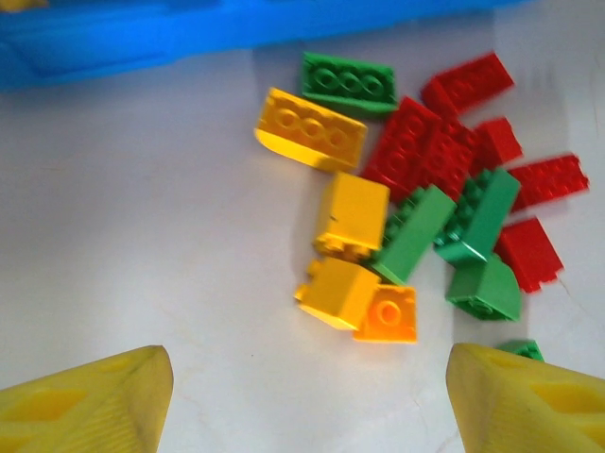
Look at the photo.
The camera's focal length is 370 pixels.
Which of the green lego @ (419, 219) and the red lego @ (524, 247) is the closer one to the gripper's fingertips?
[A] the red lego [B] the green lego
[B] the green lego
Should the gripper move right or left so that it ends up farther from the long green brick @ (467, 240)?
[A] right [B] left
[B] left
Is a 90 mm forward movement of the gripper going to undershoot the long green brick @ (467, 240) with the fingertips?
[A] Yes [B] No
[A] Yes
